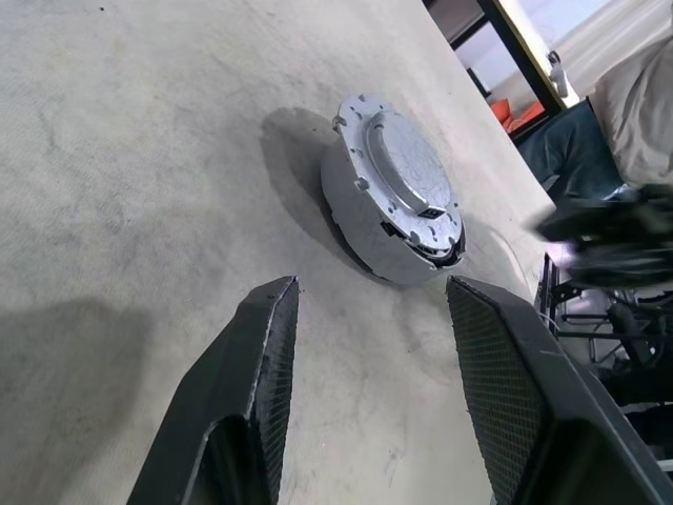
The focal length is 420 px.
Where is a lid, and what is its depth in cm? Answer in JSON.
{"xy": [405, 169], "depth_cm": 18.7}
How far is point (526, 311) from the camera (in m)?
0.075
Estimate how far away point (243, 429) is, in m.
0.062
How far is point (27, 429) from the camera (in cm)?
8.0
